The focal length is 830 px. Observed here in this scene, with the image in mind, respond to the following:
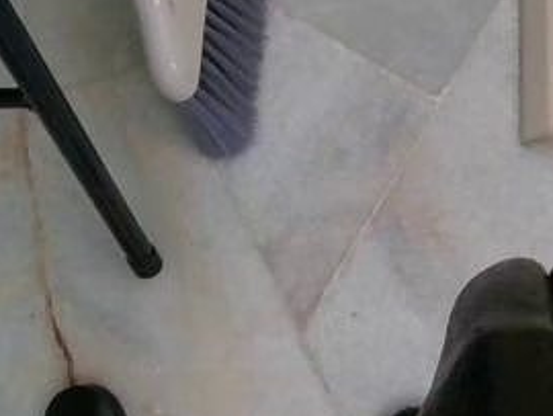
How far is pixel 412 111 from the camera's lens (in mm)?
662

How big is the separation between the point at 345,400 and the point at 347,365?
0.027 metres

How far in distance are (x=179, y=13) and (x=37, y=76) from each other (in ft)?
0.372

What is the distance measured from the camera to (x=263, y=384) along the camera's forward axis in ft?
2.182

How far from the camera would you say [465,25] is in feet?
2.161

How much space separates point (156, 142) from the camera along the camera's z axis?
28.15 inches

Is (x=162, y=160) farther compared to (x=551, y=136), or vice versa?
(x=162, y=160)

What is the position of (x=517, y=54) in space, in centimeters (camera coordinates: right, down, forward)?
(19.0, -12.2, 64.3)

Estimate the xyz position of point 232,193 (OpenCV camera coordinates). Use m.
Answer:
(-0.034, -0.010, 0.693)

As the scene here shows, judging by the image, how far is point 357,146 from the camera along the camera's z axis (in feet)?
2.199

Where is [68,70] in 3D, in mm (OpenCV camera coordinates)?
(-172, -115, 745)

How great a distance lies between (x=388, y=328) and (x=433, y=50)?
0.744ft

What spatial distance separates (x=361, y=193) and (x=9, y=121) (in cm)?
30.9

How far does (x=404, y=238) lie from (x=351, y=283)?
0.055m

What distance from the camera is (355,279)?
2.154 feet

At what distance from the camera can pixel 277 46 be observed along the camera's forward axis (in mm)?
700

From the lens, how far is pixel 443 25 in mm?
664

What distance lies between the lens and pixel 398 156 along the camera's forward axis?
66.0 cm

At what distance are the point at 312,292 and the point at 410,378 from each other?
0.104 m

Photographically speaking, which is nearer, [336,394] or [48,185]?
[336,394]
